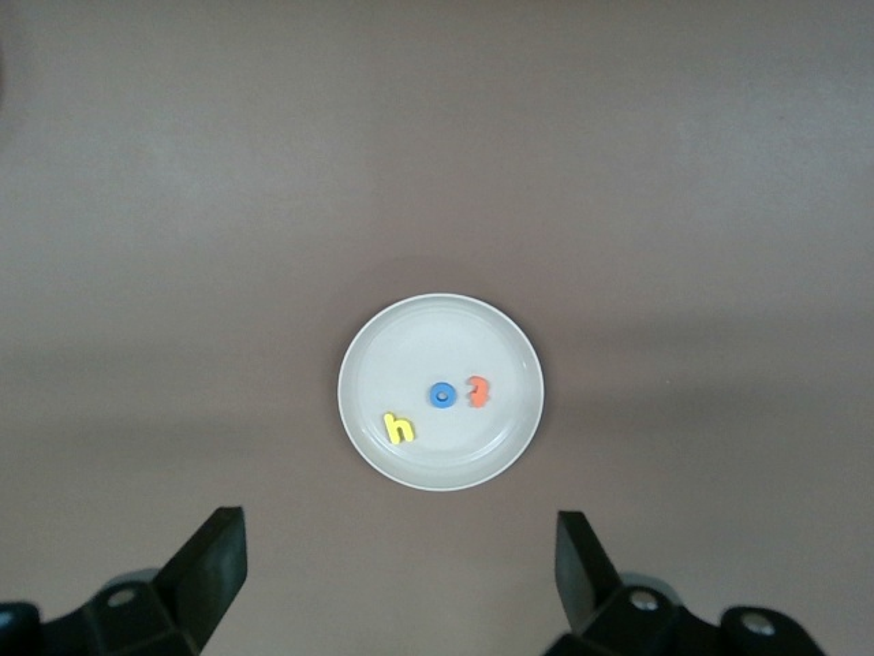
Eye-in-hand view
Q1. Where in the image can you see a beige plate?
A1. column 437, row 335

